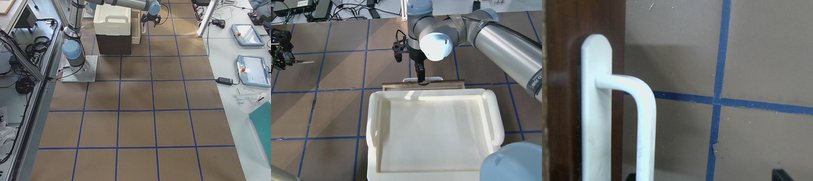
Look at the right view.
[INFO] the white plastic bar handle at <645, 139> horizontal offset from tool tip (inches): 1.5 left
